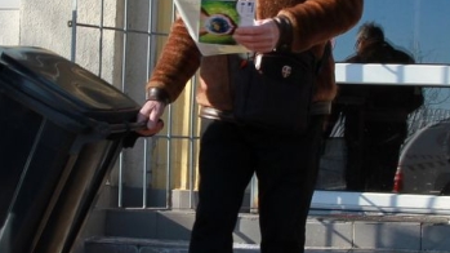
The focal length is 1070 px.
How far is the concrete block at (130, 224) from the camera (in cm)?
628.9
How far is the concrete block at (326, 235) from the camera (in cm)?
593.0
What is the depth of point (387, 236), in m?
5.879
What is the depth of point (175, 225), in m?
6.227
